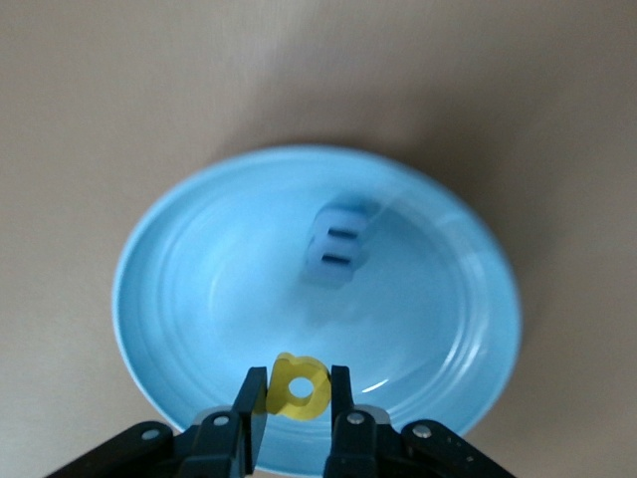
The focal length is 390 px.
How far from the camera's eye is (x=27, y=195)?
0.192 m

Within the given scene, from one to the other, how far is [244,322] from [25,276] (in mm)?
125

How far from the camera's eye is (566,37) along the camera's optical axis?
0.495 ft

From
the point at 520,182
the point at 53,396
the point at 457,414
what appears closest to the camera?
the point at 520,182

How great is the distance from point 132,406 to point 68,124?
18.0 centimetres

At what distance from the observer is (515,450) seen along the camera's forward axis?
9.90 inches

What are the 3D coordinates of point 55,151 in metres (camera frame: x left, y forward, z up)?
(0.127, 0.182, 0.044)

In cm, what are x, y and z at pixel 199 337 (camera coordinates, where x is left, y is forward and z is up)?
(7.0, 21.9, -5.3)

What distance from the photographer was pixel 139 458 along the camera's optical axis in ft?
0.327

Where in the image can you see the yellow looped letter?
(297,387)

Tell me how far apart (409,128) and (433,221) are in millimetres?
42

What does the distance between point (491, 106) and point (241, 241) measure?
0.426 ft

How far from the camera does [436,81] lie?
160mm

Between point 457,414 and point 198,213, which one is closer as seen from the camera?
point 198,213

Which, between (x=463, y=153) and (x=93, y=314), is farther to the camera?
(x=93, y=314)

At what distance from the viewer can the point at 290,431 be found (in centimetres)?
24.0

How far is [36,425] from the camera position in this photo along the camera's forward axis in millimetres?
266

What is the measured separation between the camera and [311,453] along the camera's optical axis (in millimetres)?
237
